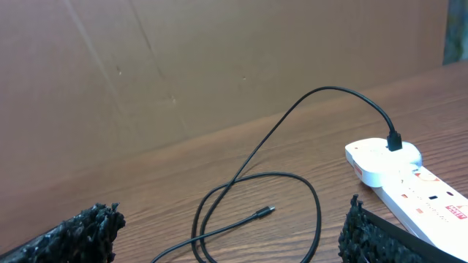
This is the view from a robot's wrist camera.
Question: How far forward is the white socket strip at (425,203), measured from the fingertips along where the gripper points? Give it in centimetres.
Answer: about 12.3 centimetres

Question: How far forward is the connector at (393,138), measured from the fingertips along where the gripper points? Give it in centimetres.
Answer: about 17.7 centimetres

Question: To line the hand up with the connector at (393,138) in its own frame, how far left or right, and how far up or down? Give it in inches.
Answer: right 7.4 inches, then down 2.0 inches

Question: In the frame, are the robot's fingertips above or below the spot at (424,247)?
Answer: above

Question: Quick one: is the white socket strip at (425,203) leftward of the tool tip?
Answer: nope

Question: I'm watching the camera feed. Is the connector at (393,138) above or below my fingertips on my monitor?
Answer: above

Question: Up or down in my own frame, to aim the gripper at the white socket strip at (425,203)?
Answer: down

